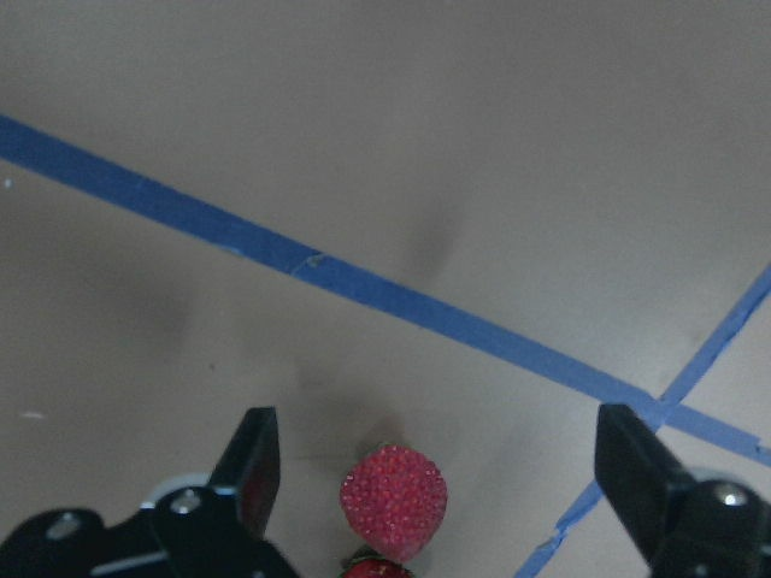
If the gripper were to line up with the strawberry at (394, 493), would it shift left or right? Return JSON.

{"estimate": "left"}

